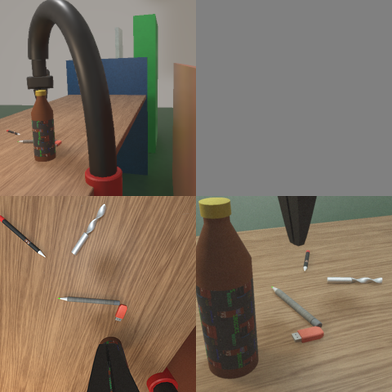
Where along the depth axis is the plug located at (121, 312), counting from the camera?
About 0.247 m.
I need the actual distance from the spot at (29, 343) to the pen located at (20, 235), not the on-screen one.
Around 0.268 m, point to point.
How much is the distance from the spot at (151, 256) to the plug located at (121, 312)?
Best guess: 0.141 m.
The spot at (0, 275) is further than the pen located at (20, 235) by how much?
Close to 0.032 m.
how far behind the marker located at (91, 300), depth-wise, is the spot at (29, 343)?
About 0.049 m further away.
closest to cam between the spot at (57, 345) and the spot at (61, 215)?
The spot at (61, 215) is closer.
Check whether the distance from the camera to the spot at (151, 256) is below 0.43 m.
yes
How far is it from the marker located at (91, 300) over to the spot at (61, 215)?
I'd say 0.179 m.
